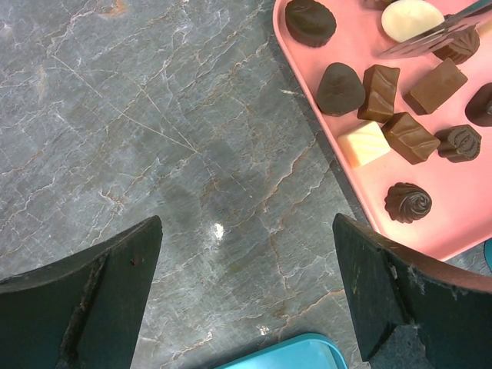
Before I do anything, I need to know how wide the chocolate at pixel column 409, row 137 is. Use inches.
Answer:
~0.9 in
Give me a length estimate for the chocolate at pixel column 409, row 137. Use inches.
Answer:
~1.4 in
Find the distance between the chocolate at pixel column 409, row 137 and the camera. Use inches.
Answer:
~7.9 in
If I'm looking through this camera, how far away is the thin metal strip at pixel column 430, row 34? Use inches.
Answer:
~7.3 in
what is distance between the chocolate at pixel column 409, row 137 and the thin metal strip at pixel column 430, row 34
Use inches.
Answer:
~2.5 in
